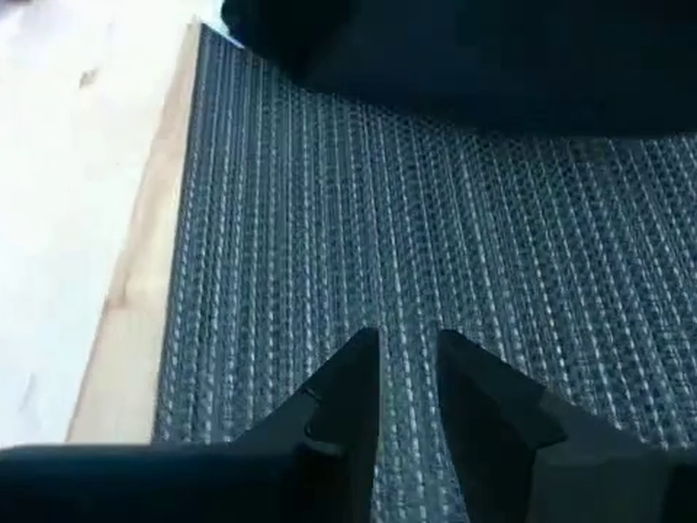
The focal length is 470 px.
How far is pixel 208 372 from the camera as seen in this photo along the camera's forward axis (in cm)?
17.3

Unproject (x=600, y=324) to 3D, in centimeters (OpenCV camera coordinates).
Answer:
(9.8, 2.4, 17.7)

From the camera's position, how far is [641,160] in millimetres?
212

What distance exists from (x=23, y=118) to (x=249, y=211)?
0.415 ft

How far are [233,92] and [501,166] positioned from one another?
0.14 m

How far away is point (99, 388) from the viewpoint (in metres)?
0.17

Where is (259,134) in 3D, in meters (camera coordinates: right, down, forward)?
(-0.042, -0.060, 0.223)

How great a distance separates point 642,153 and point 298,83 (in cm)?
16.9

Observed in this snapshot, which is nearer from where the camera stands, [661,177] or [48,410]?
[48,410]

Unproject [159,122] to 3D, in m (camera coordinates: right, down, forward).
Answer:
(-0.090, -0.066, 0.228)

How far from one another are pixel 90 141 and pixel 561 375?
228 mm

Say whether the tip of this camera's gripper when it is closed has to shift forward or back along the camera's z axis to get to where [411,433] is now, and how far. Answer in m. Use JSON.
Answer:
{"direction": "forward", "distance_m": 0.053}

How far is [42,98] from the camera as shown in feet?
0.78

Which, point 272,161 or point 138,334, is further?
point 272,161

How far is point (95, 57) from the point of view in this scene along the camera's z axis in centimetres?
24.9

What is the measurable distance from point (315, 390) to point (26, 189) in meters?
0.20

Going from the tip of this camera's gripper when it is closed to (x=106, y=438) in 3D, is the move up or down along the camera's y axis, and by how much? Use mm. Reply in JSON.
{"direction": "down", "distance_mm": 41}

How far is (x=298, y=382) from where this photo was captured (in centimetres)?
17.1

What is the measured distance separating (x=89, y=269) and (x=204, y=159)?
2.67 inches

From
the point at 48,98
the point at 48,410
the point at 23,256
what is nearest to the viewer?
the point at 48,410

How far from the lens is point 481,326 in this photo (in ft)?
0.59

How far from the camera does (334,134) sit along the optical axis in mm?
222

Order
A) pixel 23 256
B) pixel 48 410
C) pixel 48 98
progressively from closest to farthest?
pixel 48 410, pixel 23 256, pixel 48 98

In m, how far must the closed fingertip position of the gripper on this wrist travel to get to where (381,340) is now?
0.07

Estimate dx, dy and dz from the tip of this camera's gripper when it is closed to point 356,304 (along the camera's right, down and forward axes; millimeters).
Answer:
(-11, -3, 75)

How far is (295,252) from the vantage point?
19.5 cm

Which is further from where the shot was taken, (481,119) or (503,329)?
(481,119)
